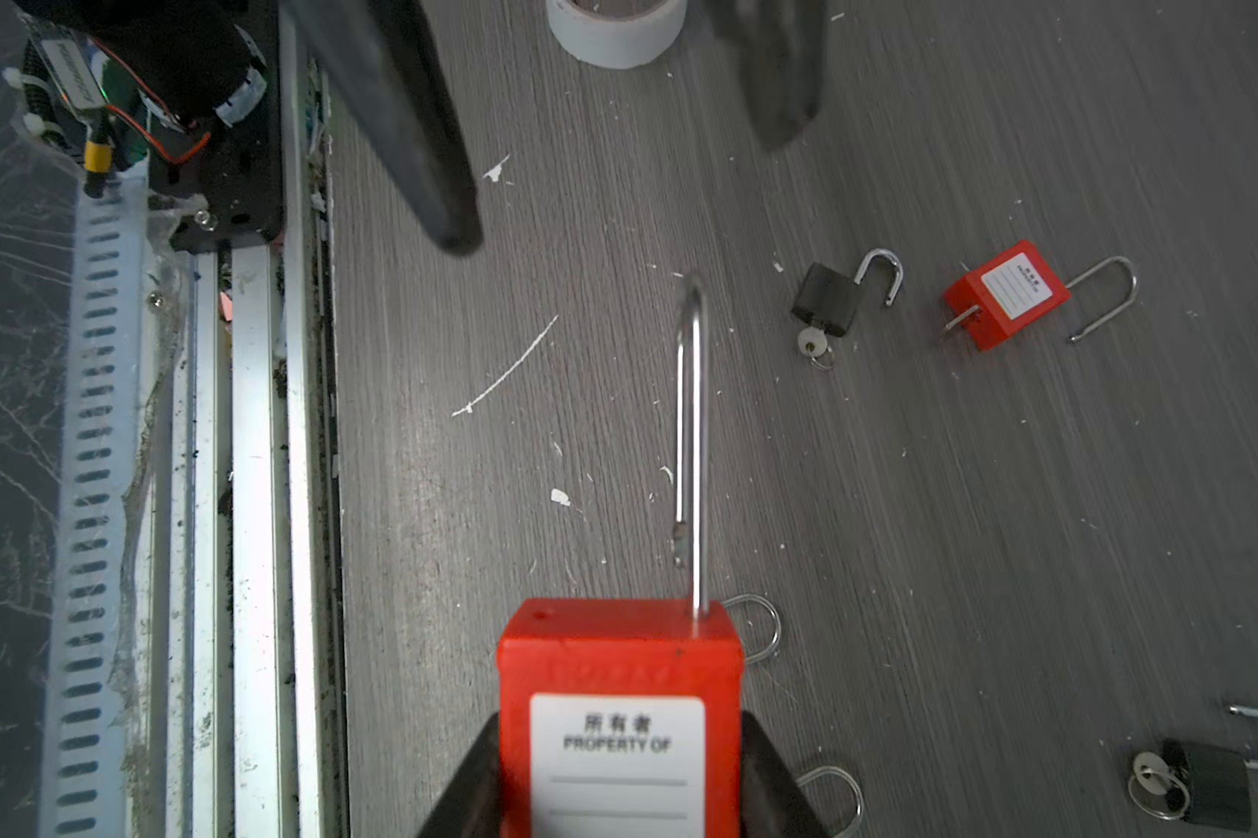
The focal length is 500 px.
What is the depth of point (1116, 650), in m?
0.25
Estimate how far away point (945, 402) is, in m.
0.28
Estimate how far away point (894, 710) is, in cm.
24.8
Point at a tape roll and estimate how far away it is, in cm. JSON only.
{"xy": [604, 42], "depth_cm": 30.8}
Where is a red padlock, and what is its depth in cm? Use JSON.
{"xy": [1002, 295], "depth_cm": 26.9}
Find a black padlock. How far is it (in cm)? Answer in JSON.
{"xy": [1195, 779], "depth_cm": 23.2}
